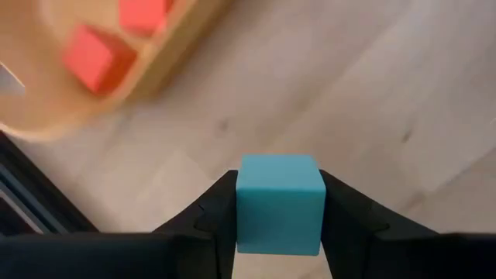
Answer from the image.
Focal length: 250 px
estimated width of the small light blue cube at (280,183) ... 1.2 inches
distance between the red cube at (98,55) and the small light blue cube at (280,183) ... 5.6 inches
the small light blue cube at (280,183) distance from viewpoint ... 3.4 inches
